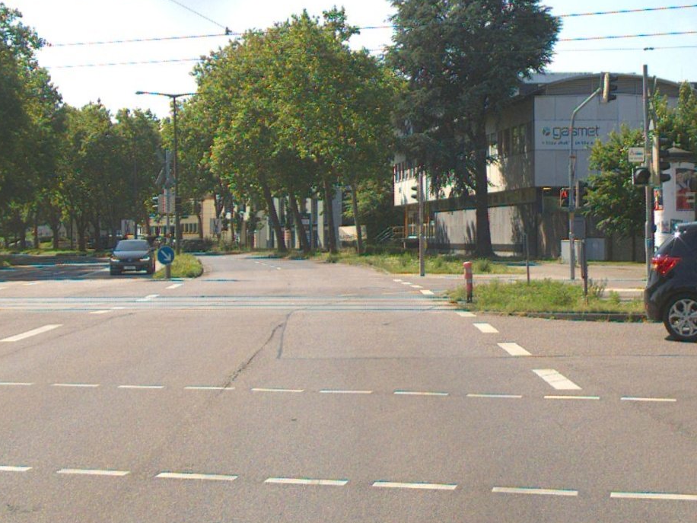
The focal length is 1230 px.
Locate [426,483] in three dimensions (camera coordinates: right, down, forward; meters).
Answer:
(0.48, 1.28, 7.46)

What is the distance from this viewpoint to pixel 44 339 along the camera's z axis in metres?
17.9

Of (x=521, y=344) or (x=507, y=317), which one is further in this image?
(x=507, y=317)

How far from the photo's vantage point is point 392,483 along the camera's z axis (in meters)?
7.53

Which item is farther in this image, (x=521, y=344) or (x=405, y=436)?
(x=521, y=344)

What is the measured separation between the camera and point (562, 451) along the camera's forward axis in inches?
335

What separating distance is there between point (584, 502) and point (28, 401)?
19.8 ft

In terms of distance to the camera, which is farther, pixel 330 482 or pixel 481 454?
pixel 481 454

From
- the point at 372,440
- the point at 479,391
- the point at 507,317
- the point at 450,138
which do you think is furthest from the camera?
the point at 450,138

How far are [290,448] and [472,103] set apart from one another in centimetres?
5702

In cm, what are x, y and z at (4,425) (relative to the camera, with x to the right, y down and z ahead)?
(-270, 122, 988)

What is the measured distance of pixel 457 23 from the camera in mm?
64259

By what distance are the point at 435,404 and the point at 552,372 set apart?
8.56ft

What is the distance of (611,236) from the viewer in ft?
199

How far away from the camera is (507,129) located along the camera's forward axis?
7172 cm

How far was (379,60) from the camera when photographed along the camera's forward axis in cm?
6793

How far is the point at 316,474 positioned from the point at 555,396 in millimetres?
4122

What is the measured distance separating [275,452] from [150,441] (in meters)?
1.16

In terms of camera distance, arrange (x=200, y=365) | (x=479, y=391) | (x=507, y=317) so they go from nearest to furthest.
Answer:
(x=479, y=391) → (x=200, y=365) → (x=507, y=317)

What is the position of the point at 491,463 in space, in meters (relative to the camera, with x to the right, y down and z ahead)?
(0.94, 1.25, 8.03)

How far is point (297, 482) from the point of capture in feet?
24.6

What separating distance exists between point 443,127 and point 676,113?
15.1 m

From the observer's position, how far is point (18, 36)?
62.8 meters
